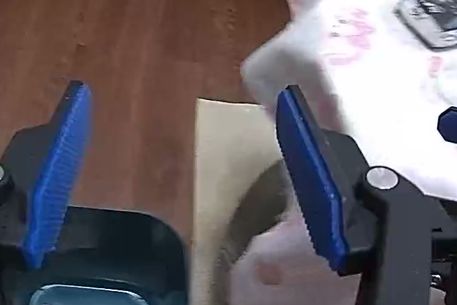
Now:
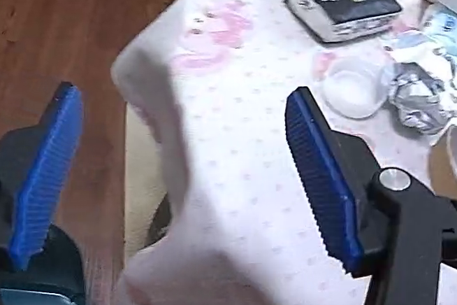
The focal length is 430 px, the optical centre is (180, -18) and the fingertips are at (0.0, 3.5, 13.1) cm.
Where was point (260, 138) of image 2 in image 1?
[391, 128]
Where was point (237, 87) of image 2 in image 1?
[371, 82]
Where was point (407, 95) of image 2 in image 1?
out of view
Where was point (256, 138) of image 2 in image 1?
[389, 128]
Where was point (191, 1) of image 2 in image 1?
[324, 9]
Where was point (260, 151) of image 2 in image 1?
[389, 140]
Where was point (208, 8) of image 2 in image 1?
[340, 16]
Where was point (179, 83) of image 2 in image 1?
[329, 77]
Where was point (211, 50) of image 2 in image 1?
[348, 51]
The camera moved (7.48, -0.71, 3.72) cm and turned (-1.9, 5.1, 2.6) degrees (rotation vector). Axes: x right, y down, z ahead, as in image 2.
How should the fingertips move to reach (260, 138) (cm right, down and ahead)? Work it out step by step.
Same point in image 1: (391, 128)
Lens distortion: too large to triangulate
Estimated depth ≈ 20.4 cm
Right of the camera ≈ 4.0 cm
Down from the camera ≈ 7.8 cm
Offset = (right, down, depth) - fingertips = (4.0, 7.8, 20.4) - (0.0, 3.5, 13.1) = (4.0, 4.3, 7.3) cm
Between the fingers? no
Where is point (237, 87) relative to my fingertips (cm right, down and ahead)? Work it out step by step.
Same point in image 1: (371, 82)
Lens distortion: too large to triangulate
Estimated depth ≈ 23.2 cm
Right of the camera ≈ 3.2 cm
Down from the camera ≈ 5.8 cm
Offset = (right, down, depth) - fingertips = (3.2, 5.8, 23.2) - (0.0, 3.5, 13.1) = (3.2, 2.3, 10.1) cm
Between the fingers? no
